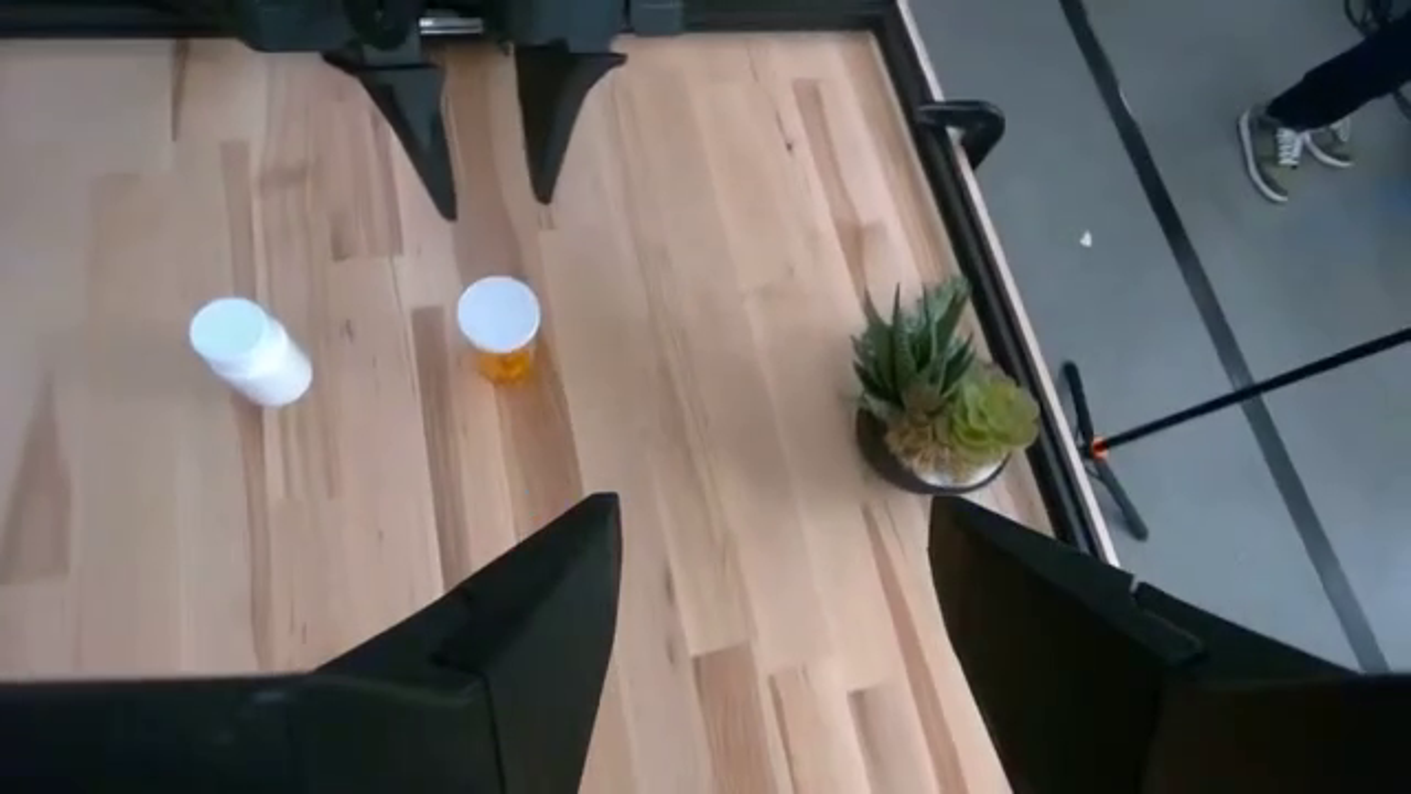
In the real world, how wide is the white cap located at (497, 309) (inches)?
~1.7 inches
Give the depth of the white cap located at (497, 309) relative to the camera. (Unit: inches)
~15.9 inches
